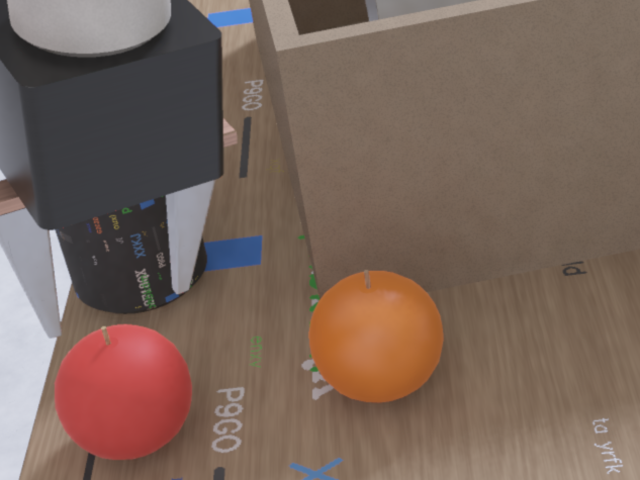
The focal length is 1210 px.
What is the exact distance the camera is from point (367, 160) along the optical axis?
0.656 m

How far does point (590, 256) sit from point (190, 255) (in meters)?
0.327

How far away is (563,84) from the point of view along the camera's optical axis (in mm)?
647

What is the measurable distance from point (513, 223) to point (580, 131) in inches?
2.59

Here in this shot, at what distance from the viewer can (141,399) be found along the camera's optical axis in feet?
1.942

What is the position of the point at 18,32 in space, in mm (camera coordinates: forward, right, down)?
(370, -93, -64)

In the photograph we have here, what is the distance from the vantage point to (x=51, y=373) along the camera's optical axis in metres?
0.698

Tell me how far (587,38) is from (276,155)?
0.294 meters

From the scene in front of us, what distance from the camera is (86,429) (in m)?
0.595

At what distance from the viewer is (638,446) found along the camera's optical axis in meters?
0.586

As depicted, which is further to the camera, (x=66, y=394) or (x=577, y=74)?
(x=577, y=74)

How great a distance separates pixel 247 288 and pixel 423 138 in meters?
0.157

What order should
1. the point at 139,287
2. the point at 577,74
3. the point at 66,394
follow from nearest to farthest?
the point at 66,394, the point at 577,74, the point at 139,287

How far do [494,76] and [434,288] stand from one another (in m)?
0.137

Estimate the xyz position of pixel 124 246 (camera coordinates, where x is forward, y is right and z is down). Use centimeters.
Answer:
(69.9, -11.3, 0.4)

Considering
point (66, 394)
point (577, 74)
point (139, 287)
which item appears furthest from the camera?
point (139, 287)

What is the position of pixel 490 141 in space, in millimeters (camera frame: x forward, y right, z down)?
(661, 93, -54)

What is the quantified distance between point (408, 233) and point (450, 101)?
0.277 feet

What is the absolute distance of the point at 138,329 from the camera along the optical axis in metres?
0.618

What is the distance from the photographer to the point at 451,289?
27.93 inches

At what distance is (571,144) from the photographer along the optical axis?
0.669 metres

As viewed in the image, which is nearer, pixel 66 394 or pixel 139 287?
pixel 66 394
